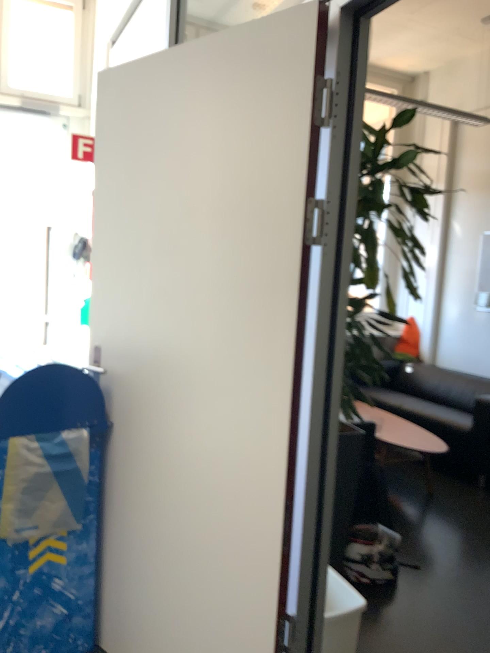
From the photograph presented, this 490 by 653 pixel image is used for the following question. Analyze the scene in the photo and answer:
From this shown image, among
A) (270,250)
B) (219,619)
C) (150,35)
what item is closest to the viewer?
(270,250)

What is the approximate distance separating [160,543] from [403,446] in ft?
7.43

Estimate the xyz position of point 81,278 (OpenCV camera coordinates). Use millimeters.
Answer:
(-1364, -386, 4582)

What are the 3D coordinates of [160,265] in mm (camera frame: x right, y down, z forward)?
(-272, -189, 1763)

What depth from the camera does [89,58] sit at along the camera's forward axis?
4.41m

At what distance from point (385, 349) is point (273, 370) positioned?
101 centimetres

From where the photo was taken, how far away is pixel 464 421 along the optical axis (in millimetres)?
3883

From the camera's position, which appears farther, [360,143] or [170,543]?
[360,143]

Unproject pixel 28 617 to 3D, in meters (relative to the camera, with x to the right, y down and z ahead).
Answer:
(-0.72, 0.97, 1.84)

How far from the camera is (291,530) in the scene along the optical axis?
4.99 ft

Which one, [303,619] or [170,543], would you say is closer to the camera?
[303,619]

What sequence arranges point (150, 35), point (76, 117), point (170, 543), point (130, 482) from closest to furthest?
point (170, 543) < point (130, 482) < point (150, 35) < point (76, 117)

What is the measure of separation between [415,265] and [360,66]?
1143 mm

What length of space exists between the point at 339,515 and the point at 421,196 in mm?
1469

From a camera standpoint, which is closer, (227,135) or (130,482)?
(227,135)

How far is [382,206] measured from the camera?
2232mm

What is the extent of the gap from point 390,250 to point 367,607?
1539 millimetres

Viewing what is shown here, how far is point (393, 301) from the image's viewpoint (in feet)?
7.82

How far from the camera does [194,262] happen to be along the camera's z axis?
166cm

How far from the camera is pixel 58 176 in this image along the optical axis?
4.48 meters

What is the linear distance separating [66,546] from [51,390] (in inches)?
21.7

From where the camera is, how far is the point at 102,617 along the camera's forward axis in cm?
201

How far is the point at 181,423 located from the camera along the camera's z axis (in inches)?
67.6
